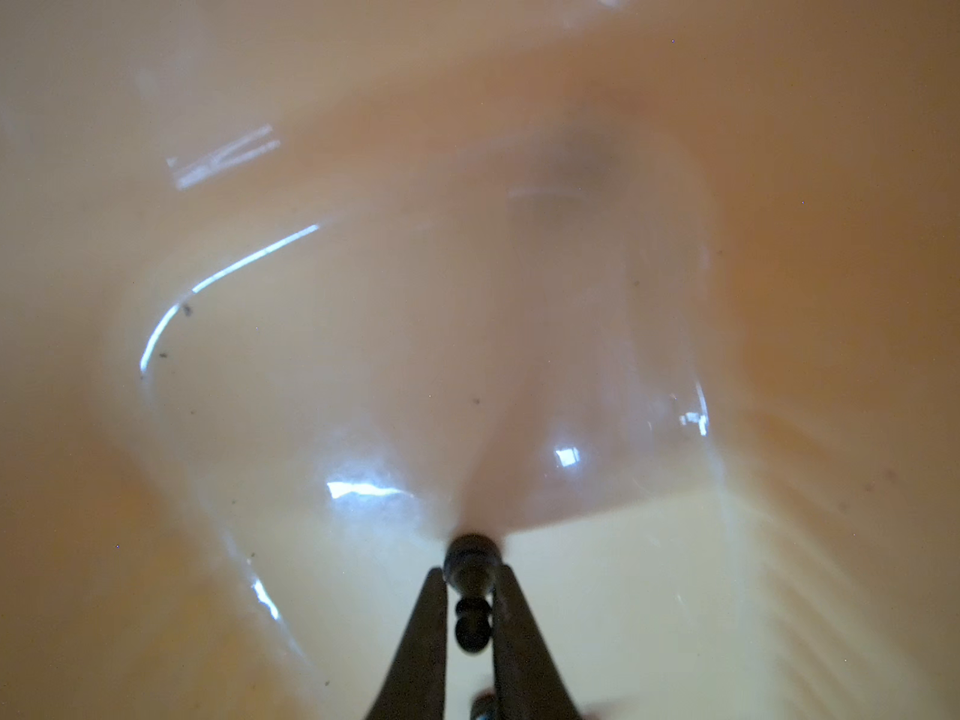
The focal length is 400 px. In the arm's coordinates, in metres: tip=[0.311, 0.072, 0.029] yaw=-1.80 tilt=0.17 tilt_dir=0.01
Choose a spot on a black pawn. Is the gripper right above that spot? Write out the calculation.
Black pawn: pixel (473, 629)
Where the gripper would land: (461, 552)
Error right in the picture ~ 0.003 m
Error up in the picture ~ -0.005 m
Picture right, in the arm's axes = (cos(yaw), sin(yaw)) = (cos(-1.80), sin(-1.80)) = (-0.227, -0.974)
Picture up, in the arm's axes = (-sin(yaw), cos(yaw)) = (0.974, -0.227)
Move = error right * picture right + error up * picture up = 0.003 * (-0.227, -0.974) + (-0.005) * (0.974, -0.227) = (-0.006, -0.002) m
New position = tip + move = (0.311, 0.072) + (-0.006, -0.002) = (0.305, 0.070) m
Distance to move = sqrt((-0.006)**2 + (-0.002)**2) = 0.006 m
Lined up (within 0.02 m)? 0.006 < 0.02, so yes
